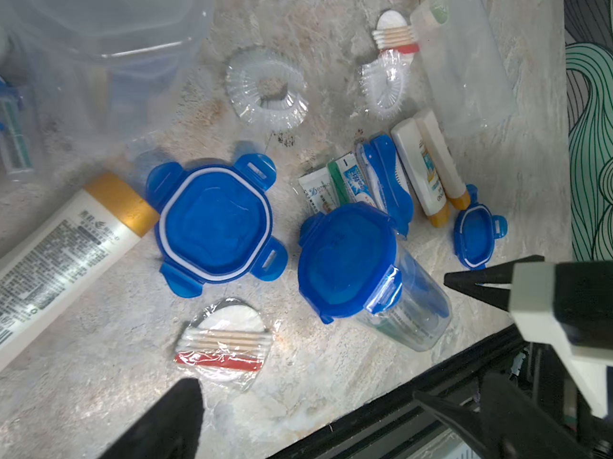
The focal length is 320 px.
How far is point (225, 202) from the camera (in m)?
0.26
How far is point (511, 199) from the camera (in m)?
0.51
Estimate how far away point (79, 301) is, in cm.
20.8
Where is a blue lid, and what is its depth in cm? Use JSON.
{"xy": [348, 239], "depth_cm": 23.5}
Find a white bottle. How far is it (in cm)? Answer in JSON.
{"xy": [2, 310], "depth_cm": 17.1}
